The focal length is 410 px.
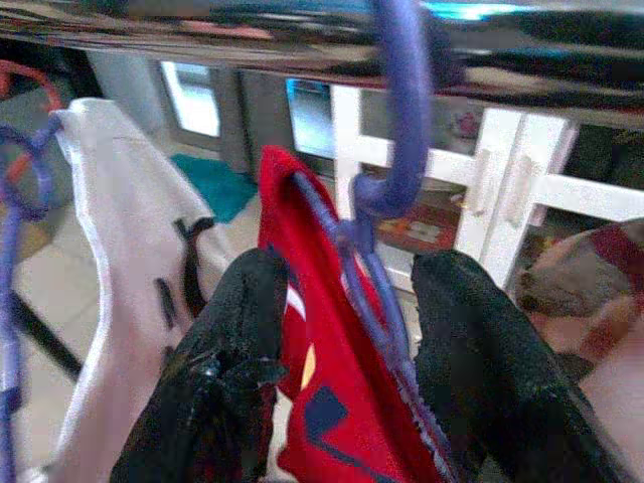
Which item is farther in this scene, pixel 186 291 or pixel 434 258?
pixel 186 291

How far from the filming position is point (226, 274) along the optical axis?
84 mm

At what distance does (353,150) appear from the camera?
90.6 cm

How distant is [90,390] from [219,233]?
0.573ft

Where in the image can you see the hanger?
(387, 192)

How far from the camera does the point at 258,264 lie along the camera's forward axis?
8.6 cm

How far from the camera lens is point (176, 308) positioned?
30.6cm

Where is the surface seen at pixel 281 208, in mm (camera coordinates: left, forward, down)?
(17, 179, -13)

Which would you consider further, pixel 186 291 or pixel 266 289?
pixel 186 291

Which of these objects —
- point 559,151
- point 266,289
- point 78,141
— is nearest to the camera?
point 266,289

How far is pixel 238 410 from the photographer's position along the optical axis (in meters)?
0.063

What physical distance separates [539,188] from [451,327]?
78.2 centimetres

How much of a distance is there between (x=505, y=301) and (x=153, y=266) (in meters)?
0.268

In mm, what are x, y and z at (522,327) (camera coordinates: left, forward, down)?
(-34, 67, 15)

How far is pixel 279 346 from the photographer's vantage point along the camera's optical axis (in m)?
0.073

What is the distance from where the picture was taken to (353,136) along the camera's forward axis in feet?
2.896

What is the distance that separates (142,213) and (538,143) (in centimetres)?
66.5

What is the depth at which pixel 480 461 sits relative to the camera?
6.6 centimetres
